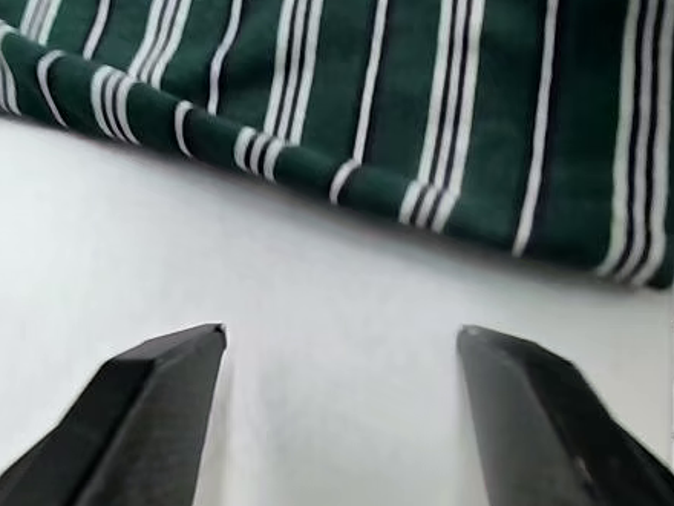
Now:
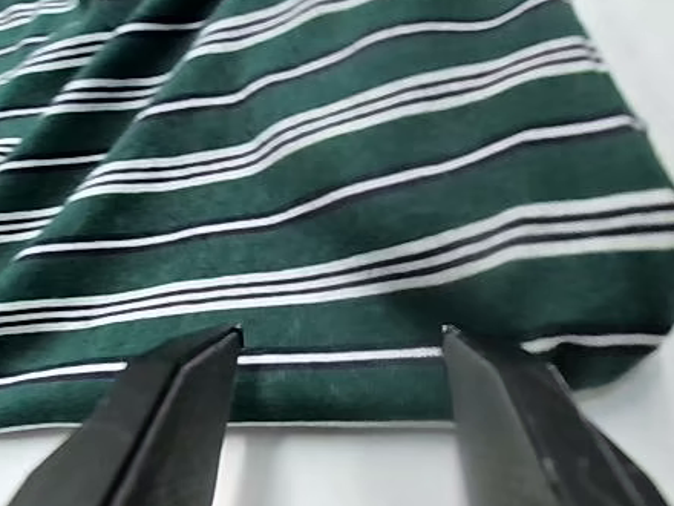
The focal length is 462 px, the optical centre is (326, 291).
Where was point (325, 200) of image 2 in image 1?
moved
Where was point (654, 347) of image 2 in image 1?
moved
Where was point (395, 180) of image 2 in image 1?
moved
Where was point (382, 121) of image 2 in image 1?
moved
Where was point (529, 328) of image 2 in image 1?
moved
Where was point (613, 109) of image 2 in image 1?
moved
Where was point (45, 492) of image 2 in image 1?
on the gripper
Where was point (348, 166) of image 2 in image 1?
moved
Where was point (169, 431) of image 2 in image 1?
on the gripper
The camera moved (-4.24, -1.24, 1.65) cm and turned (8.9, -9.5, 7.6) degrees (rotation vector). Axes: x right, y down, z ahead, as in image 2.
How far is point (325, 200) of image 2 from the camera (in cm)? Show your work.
In image 1: it moved, so can't triangulate
Depth ≈ 11.9 cm
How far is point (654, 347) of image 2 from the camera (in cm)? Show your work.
In image 1: it moved, so can't triangulate
Depth ≈ 9.0 cm
